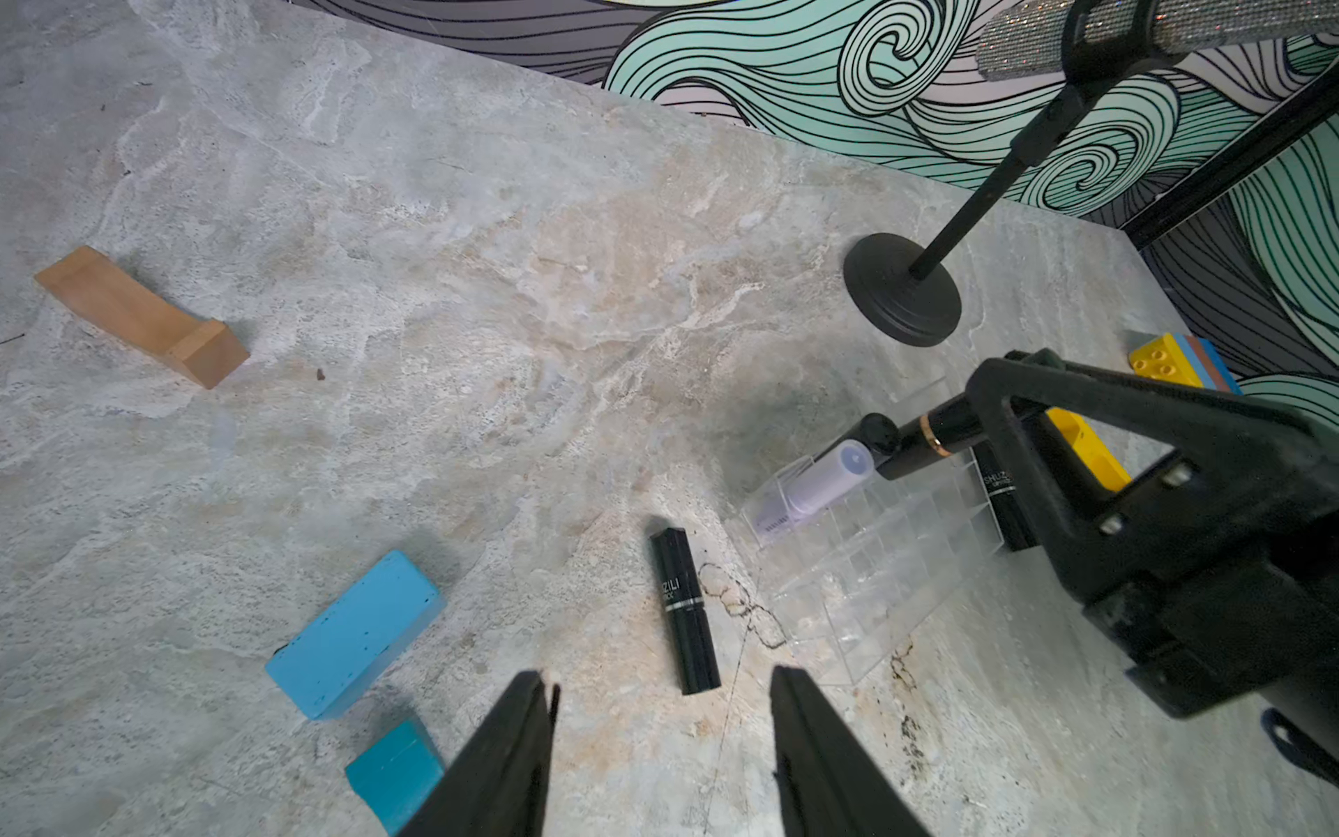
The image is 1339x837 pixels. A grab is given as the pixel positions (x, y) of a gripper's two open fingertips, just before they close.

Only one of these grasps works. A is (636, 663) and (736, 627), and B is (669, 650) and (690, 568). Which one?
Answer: A

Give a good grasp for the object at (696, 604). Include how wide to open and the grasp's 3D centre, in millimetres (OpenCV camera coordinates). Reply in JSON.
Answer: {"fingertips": [[644, 616], [714, 600]], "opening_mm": 41, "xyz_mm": [10, 90, 249]}

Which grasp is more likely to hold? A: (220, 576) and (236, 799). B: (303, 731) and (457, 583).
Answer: B

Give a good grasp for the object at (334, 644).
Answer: [[331, 591], [412, 678]]

